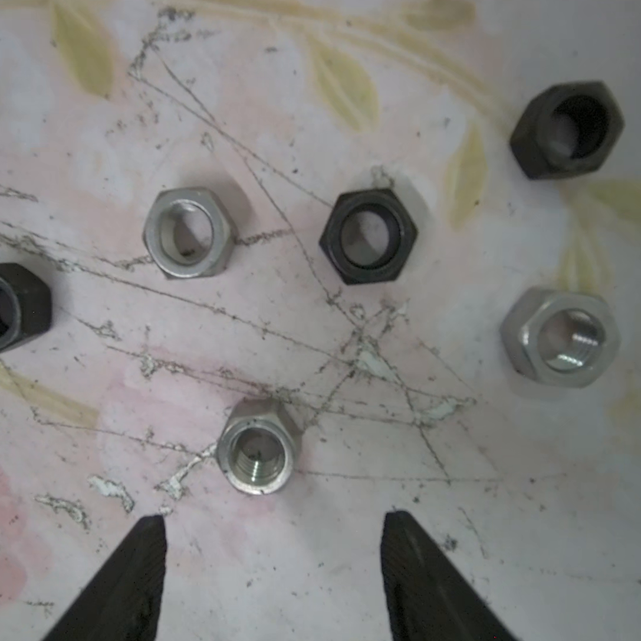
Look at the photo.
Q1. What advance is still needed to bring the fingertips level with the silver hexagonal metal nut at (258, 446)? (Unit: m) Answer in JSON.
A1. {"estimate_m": 0.032}

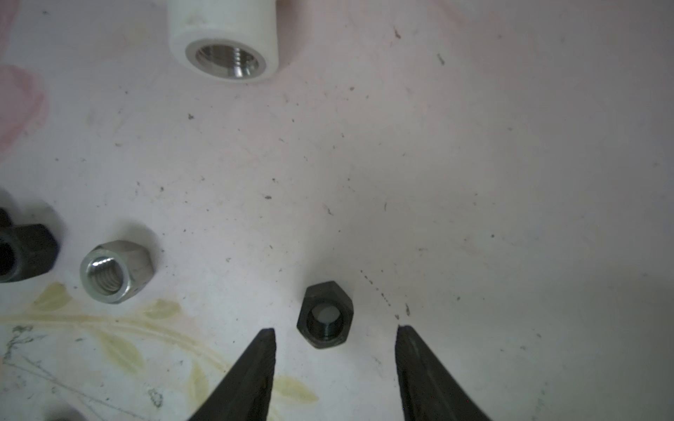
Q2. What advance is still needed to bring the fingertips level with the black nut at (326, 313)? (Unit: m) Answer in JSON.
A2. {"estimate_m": 0.019}

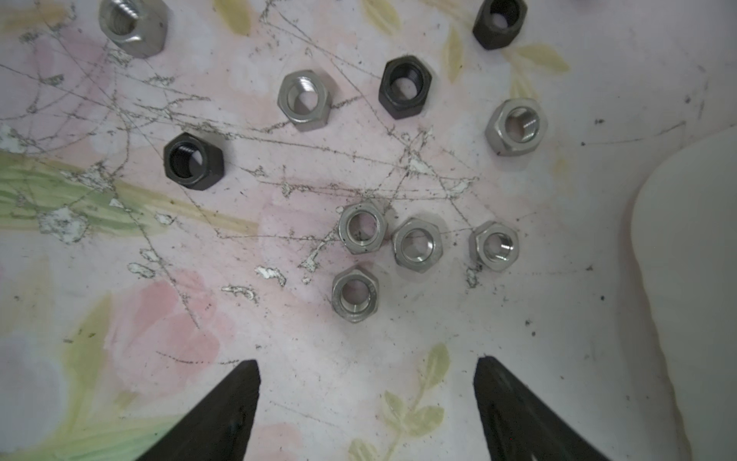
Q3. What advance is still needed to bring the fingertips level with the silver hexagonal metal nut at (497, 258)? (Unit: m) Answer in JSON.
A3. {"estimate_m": 0.054}

